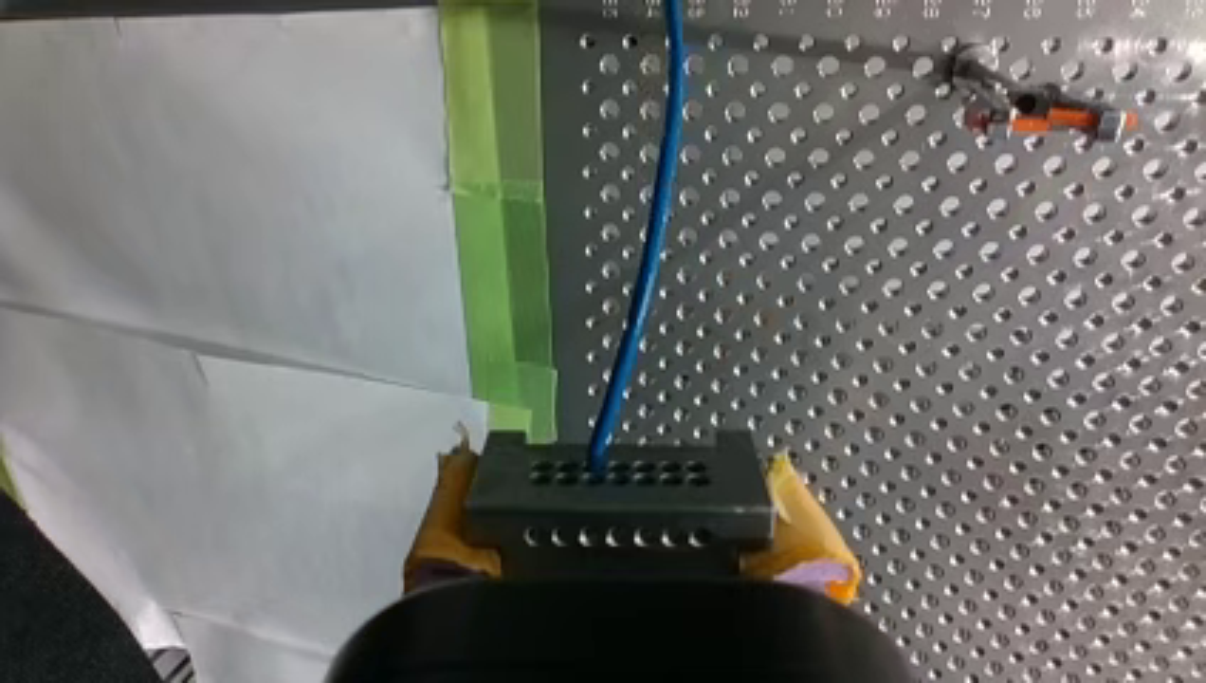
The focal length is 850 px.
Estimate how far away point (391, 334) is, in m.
0.49
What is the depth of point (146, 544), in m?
0.64
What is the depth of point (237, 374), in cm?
53.2
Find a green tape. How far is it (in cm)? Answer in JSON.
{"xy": [490, 32], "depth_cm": 41.1}
